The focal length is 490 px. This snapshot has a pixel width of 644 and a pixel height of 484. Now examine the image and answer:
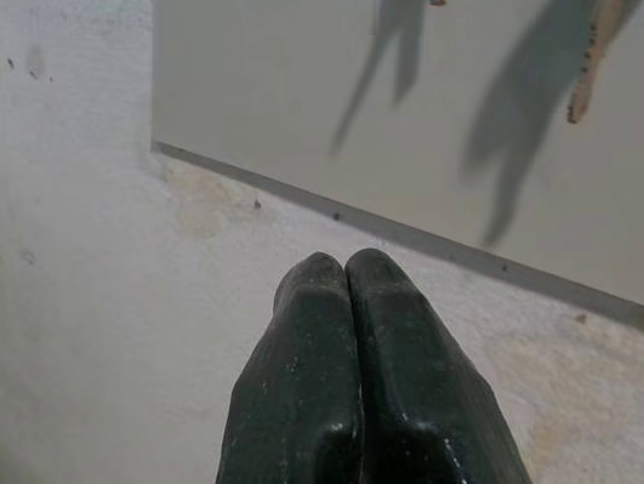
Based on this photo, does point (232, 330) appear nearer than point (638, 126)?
No

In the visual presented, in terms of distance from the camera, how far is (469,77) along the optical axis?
191 mm

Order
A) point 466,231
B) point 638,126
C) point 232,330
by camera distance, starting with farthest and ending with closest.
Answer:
point 232,330
point 466,231
point 638,126

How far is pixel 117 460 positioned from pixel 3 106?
1.135 feet

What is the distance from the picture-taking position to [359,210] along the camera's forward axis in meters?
0.236

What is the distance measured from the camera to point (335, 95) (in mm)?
225

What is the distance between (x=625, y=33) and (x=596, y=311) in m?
0.097

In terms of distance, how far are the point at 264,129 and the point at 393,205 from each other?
80 mm

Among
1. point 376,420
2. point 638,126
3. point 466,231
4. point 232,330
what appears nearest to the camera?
point 376,420

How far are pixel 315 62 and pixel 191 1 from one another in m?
0.088

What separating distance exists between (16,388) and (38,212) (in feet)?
0.960

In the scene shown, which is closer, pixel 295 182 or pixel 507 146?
pixel 507 146

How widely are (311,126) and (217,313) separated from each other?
145 millimetres

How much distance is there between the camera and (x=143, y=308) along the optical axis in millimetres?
369

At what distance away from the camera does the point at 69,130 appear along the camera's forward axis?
14.22 inches

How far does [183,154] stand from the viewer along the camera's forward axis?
11.66 inches

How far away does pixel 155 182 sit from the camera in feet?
1.047

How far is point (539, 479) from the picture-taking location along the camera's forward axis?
22.2 centimetres

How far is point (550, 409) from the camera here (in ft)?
0.694

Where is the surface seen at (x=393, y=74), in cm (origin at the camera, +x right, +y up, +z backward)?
(3.0, 7.0, -20.7)

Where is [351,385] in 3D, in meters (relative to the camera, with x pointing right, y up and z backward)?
(0.004, -0.018, -0.062)

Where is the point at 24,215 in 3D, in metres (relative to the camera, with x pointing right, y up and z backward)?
(-0.276, 0.025, -0.443)

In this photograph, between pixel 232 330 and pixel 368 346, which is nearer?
pixel 368 346
